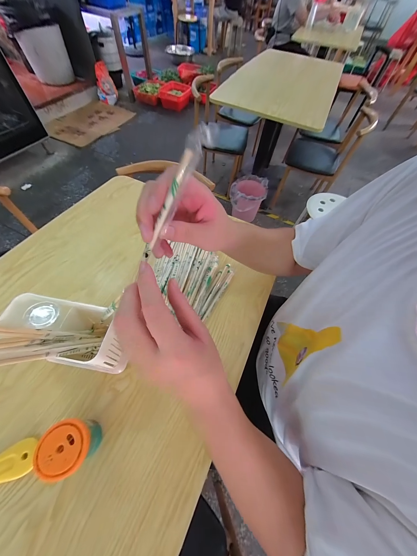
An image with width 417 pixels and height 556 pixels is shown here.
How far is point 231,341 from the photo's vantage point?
0.401 m

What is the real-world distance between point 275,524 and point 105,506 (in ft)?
0.752

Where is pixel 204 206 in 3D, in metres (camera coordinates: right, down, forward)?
(-0.005, -0.077, 0.215)

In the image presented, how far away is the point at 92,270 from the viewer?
1.496ft

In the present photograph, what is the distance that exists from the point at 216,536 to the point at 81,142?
2734 mm

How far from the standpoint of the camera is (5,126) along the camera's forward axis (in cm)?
156.1

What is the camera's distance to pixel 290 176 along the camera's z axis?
1.698 metres

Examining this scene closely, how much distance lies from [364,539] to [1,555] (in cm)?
41.3

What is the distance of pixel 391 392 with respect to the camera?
177 mm

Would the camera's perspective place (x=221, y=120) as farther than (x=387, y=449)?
Yes

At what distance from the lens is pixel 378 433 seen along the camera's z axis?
6.91 inches

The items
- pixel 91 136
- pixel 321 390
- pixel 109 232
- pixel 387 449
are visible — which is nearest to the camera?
pixel 387 449

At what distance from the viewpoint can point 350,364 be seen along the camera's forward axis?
21.5 centimetres

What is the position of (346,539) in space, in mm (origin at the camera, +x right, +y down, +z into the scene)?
(123, 233, 176)

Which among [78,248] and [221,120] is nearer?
[78,248]

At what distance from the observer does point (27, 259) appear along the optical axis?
45.8cm

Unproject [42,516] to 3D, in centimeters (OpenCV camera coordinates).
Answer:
(-22.2, 31.8, 26.4)

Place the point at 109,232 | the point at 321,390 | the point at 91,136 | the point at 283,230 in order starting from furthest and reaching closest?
1. the point at 91,136
2. the point at 109,232
3. the point at 283,230
4. the point at 321,390

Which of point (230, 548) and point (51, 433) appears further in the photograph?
point (230, 548)

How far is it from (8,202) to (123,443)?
886 millimetres

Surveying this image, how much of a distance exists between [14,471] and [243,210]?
1470 mm

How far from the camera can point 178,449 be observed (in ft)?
0.978

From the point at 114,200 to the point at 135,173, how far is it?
0.831ft
